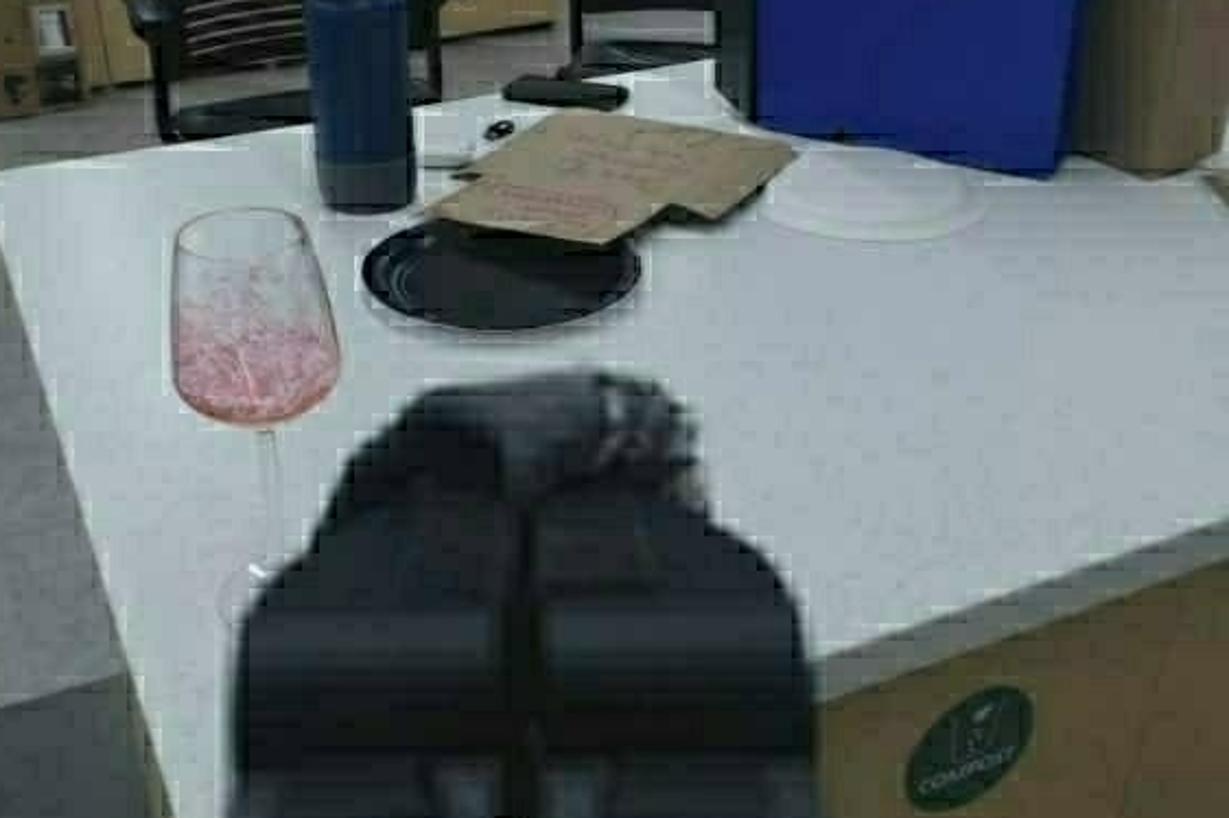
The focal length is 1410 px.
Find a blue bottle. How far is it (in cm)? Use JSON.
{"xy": [361, 71], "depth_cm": 115.2}
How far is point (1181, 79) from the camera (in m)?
1.21
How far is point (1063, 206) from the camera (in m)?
1.21
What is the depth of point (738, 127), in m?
1.37
